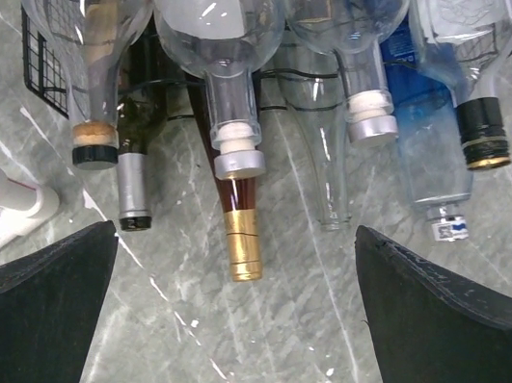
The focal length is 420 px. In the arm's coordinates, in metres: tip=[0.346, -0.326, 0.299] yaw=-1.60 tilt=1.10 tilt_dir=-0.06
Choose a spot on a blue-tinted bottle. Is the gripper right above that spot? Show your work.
Blue-tinted bottle: at (438, 180)
Where the gripper would land: (228, 259)
Error right in the picture ≈ 0.188 m
Error up in the picture ≈ 0.072 m
Picture right, in the arm's axes = (cos(yaw), sin(yaw)) = (cos(-1.60), sin(-1.60)) = (-0.029, -1.000)
Picture up, in the arm's axes = (-sin(yaw), cos(yaw)) = (1.000, -0.029)
Move = error right * picture right + error up * picture up = 0.188 * (-0.029, -1.000) + 0.072 * (1.000, -0.029) = (0.067, -0.190) m
Goal = tip + move = (0.346, -0.326) + (0.067, -0.190) = (0.413, -0.516) m
Length of the move = sqrt(0.067^2 + (-0.190)^2) = 0.201 m
Lined up (within 0.02 m)? 0.201 >= 0.02, so no
